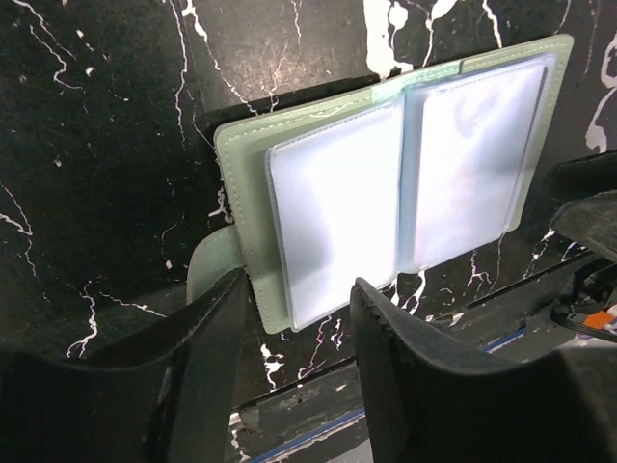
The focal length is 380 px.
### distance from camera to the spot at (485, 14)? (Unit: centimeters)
Its depth is about 14.3 cm.

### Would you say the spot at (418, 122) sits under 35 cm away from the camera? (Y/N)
Y

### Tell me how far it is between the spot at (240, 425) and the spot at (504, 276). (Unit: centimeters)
My estimate is 20.2 cm.

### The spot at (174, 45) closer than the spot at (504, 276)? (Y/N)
Y

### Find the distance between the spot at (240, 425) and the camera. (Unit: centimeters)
That's 23.5 cm.

